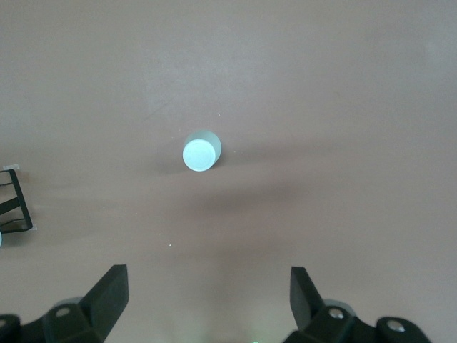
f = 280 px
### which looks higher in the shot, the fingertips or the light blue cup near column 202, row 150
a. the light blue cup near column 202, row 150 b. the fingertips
a. the light blue cup near column 202, row 150

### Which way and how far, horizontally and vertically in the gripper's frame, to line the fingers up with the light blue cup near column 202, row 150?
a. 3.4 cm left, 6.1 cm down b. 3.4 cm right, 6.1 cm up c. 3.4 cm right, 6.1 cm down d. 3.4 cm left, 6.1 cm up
d. 3.4 cm left, 6.1 cm up

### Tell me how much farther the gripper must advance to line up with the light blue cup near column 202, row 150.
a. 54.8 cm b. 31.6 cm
b. 31.6 cm

